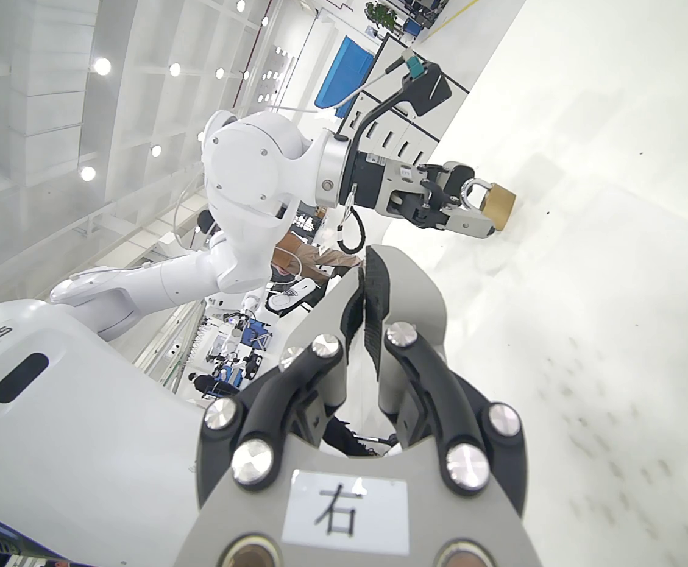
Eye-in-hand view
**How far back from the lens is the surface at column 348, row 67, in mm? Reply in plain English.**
Close to 1852 mm.

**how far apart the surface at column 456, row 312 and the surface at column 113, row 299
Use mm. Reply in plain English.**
About 570 mm.

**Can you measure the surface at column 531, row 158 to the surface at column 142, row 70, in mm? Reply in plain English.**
~4848 mm

